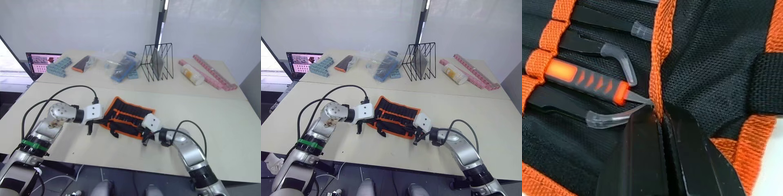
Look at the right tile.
Is the slotted black tweezers at x=614, y=20 more than 28 centimetres from where the picture was taken? Format: JSON
=> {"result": false}
Is the spot at x=708, y=142 more than 4 centimetres from where the picture was taken? Format: JSON
=> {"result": true}
Is the spot at x=712, y=85 more than 6.1 centimetres from where the picture was taken? Format: JSON
=> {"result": true}
Is the spot at x=687, y=29 more than 5 centimetres from where the picture was taken? Format: JSON
=> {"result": true}
